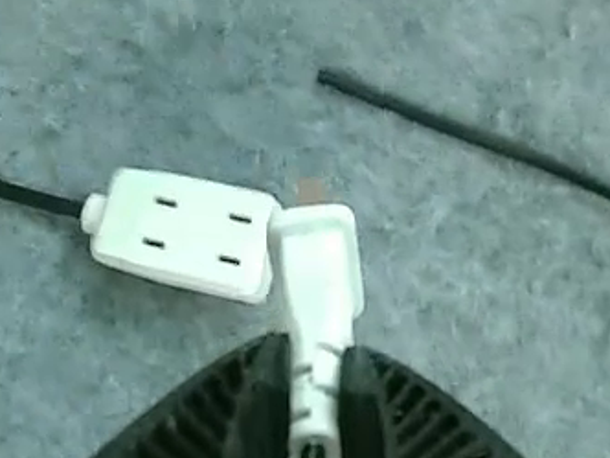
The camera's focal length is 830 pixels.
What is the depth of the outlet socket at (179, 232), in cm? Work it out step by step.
True size ~ 3.0 cm
Endpoints: (169, 283), (191, 177)
Apparent size = sqrt((191 - 169)**2 + (283 - 177)**2) = 108 px
Depth = focal length * true size / apparent size = 830 * 3.0 / 108 = 23.1 cm
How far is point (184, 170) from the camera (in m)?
0.250
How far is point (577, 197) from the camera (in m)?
0.251
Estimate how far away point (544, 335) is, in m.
0.241
